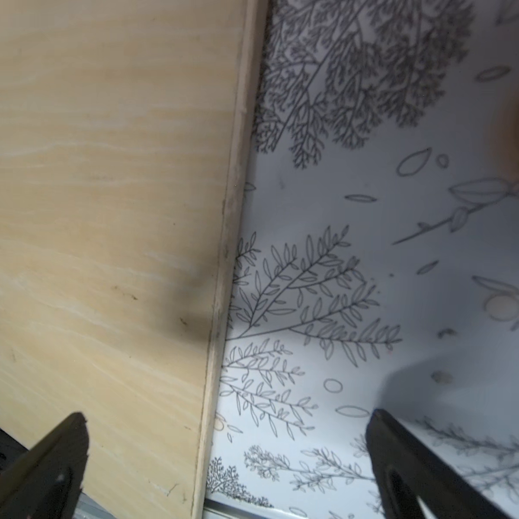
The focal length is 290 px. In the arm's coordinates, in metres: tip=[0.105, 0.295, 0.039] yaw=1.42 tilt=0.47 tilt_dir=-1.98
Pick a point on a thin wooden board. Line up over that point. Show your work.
Thin wooden board: at (28, 137)
Going straight down, the gripper lands at: (257, 370)
Gap right in the image ~ -0.109 m
Gap up in the image ~ 0.085 m
Image right, in the arm's axes = (cos(yaw), sin(yaw)) = (cos(1.42), sin(1.42)) = (0.150, 0.989)
Image up, in the arm's axes = (-sin(yaw), cos(yaw)) = (-0.989, 0.150)
Move = gap right * image right + gap up * image up = -0.109 * (0.150, 0.989) + 0.085 * (-0.989, 0.150) = (-0.100, -0.095) m
Target = tip + move = (0.105, 0.295) + (-0.100, -0.095) = (0.005, 0.200) m
Distance to move = sqrt((-0.100)**2 + (-0.095)**2) = 0.138 m
Already lined up (within 0.02 m)? 0.138 >= 0.02, so no
